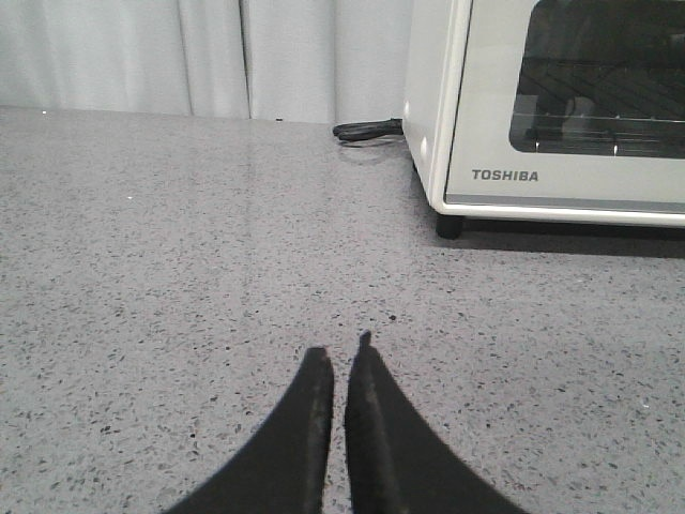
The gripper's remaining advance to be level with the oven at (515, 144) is 0.217m.
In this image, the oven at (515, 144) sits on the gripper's right.
